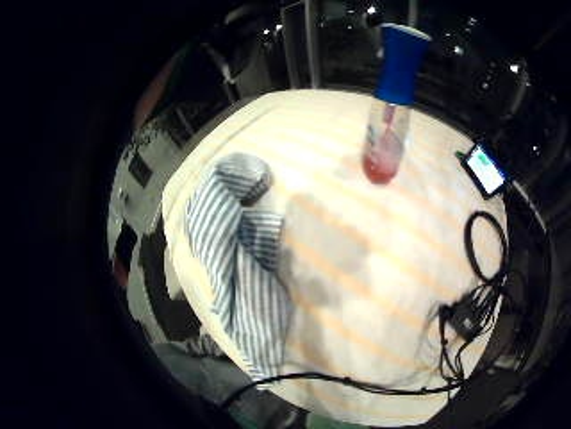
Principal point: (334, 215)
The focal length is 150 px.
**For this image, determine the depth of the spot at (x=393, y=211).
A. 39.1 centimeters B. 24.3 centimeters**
B

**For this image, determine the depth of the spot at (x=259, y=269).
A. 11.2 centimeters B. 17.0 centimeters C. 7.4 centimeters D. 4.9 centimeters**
B

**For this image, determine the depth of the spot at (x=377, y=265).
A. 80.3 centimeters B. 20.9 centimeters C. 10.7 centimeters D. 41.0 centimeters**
B

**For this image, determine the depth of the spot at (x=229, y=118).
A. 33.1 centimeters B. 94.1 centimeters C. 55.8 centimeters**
C

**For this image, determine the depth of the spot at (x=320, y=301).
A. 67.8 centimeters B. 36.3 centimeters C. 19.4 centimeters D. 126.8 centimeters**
C

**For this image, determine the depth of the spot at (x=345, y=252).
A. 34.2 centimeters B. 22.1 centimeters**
B

